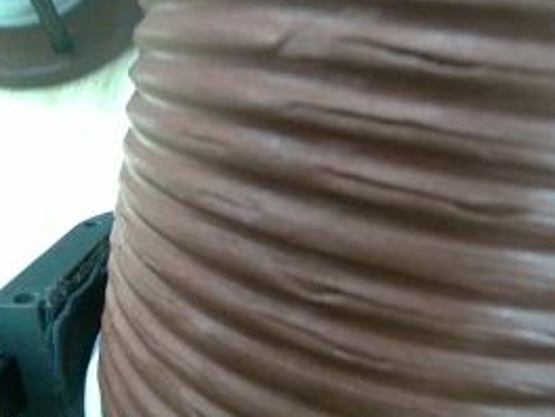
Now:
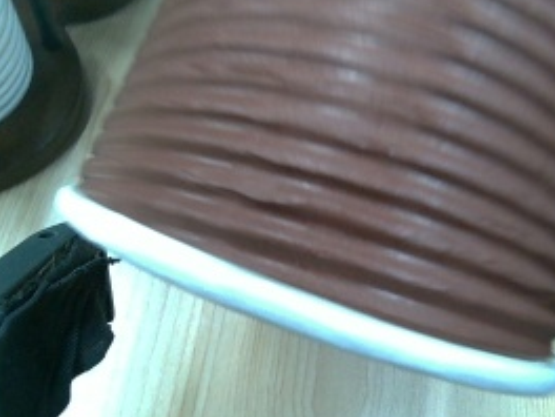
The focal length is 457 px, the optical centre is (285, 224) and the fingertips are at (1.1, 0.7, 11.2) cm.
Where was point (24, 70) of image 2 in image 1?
out of view
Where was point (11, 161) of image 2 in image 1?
[89, 46]
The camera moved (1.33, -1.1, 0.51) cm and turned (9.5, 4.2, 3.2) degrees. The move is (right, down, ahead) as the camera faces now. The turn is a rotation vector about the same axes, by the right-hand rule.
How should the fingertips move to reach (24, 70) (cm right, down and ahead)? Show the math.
Same point in image 1: out of view, so can't triangulate
Depth: about 18.6 cm
Right of the camera: about -10.8 cm
Down from the camera: about -6.3 cm
Offset = (right, down, depth) - fingertips = (-10.8, -6.3, 18.6) - (1.1, 0.7, 11.2) = (-11.9, -7.0, 7.4) cm
Between the fingers? no
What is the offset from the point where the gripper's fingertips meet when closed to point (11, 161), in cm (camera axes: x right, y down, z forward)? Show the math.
Same point in image 1: (89, 46)
Lens distortion: small
With the camera's turn undone = (89, 46) rotated by (-9.5, -4.2, -3.2) degrees = (51, 136)
Parallax in x = 51 - 11 = 40 px
Pixels from centre = 51 - 285 = -234 px
Depth = (focal length * move right - pixels from centre * move ahead) / parallax = (457 * 1.33 - (-234) * 0.51) / 40 = (607.81 - (-119.34)) / 40 = 727.15 / 40 = 18.2 cm
Right of the camera = (x - centre x) * depth / focal length = (11 - 285) * 18.2 / 457 = -10.9 cm
Down from the camera = (y - centre y) * depth / focal length = (161 - 224) * 18.2 / 457 = -2.5 cm
Offset = (right, down, depth) - fingertips = (-10.9, -2.5, 18.2) - (1.1, 0.7, 11.2) = (-12.0, -3.2, 7.0) cm
Between the fingers? no
